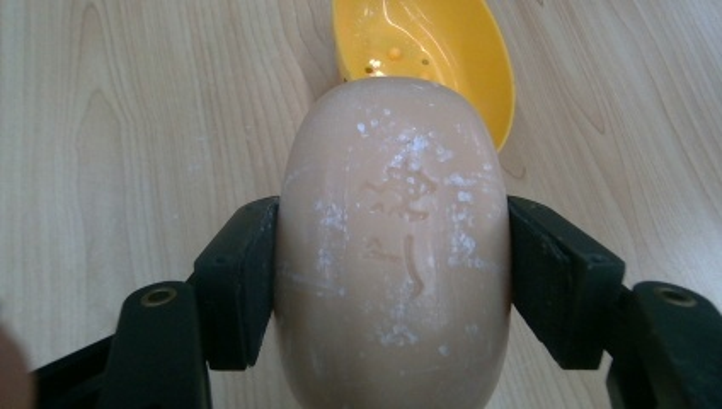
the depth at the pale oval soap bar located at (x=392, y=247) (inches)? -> The depth is 2.7 inches.
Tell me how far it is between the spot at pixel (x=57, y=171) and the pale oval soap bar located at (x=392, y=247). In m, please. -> roughly 0.202 metres
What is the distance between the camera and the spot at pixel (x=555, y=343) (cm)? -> Its depth is about 7.2 centimetres.
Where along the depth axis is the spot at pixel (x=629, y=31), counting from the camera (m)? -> It's roughly 0.253 metres from the lens.
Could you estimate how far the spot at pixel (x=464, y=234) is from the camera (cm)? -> Depth: 7.1 centimetres.
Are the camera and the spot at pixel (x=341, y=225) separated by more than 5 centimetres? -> yes
